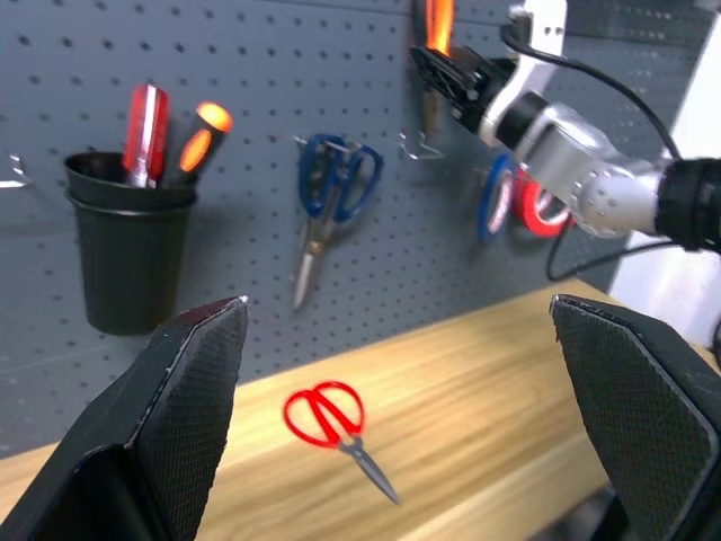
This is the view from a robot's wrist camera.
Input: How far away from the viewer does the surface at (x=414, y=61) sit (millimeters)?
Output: Roughly 423 mm.
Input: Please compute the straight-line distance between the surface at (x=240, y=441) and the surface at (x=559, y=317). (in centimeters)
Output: Roughly 41.9 cm.
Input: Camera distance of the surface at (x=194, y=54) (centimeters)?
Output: Roughly 33.1 cm.
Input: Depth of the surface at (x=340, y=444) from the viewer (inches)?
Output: Roughly 17.8 in.
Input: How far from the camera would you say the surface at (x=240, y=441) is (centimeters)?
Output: Roughly 45.3 cm.
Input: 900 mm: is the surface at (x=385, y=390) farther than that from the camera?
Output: No.
